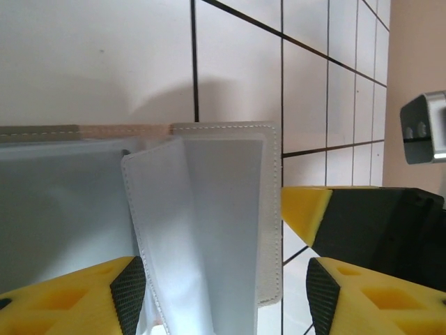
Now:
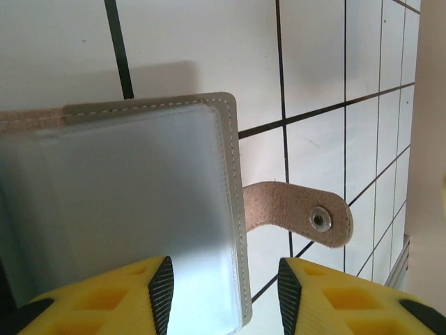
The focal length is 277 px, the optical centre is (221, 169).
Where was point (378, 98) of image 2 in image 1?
[352, 148]
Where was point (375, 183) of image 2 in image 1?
hidden
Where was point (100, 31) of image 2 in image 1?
[189, 91]
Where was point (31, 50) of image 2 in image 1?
[160, 100]
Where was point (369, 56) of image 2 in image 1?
[345, 116]
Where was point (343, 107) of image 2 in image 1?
[325, 152]
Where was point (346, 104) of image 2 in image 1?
[327, 149]
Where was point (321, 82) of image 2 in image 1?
[309, 131]
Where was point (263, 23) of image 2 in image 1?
[272, 90]
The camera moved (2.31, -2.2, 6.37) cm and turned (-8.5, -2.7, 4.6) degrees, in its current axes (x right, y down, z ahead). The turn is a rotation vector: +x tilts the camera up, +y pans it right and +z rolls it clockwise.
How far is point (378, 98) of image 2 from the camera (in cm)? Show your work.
In image 1: (352, 148)
Lens distortion: small
Corrected for the turn = (352, 148) rotated by (8.5, 2.7, -4.6) degrees = (368, 93)
Parallax in x = 368 - 378 = -10 px
Pixels from centre = 368 - 221 = 147 px
Depth = (focal length · move right - pixels from centre · move ahead) / parallax = (277 · 2.31 - 147 · 6.37) / (-10) = (639.87 - 936.39) / (-10) = -296.52 / (-10) = 29.7 cm
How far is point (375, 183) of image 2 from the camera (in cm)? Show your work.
In image 1: hidden, so can't triangulate
Depth by eye ≈ 33.2 cm
